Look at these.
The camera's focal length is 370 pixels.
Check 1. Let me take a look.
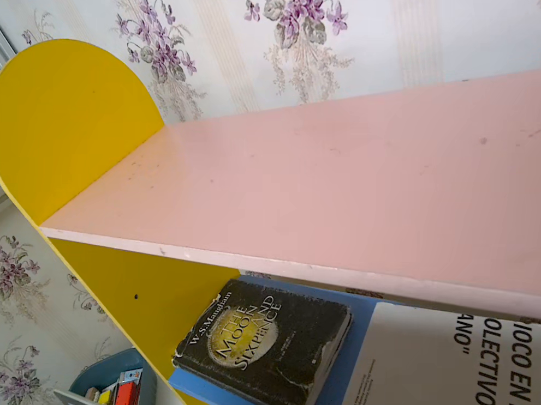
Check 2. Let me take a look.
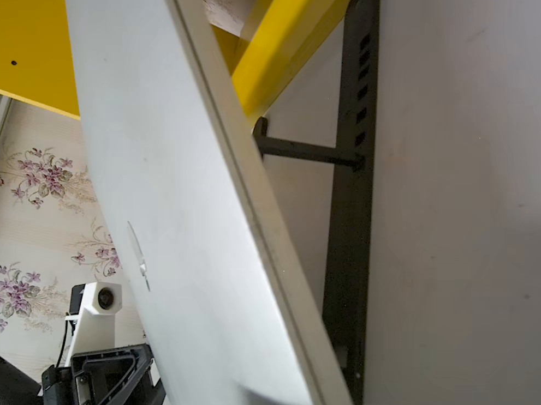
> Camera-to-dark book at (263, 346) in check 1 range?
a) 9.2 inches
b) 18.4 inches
b
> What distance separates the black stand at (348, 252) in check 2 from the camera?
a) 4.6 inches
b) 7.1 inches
b
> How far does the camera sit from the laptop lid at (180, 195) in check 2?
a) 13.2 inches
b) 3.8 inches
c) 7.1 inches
b
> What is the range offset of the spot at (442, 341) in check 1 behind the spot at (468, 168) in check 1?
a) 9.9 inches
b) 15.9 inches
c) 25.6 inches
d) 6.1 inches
d
